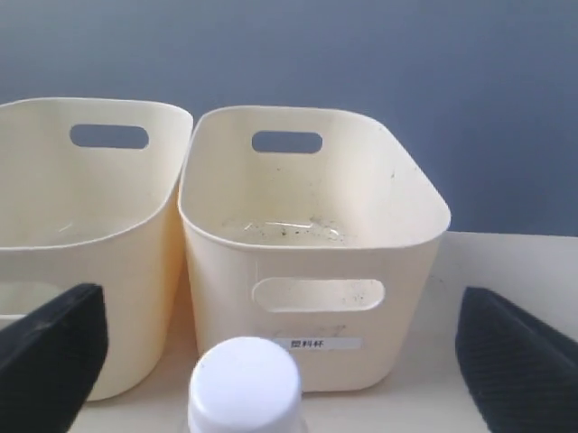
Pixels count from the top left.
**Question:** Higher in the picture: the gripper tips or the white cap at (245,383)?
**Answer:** the gripper tips

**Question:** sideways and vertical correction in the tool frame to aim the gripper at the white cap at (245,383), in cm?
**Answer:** 1.4 left and 4.2 down

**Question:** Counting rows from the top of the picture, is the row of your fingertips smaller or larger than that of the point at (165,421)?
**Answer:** smaller

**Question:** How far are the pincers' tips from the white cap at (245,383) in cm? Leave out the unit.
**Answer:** 4.9

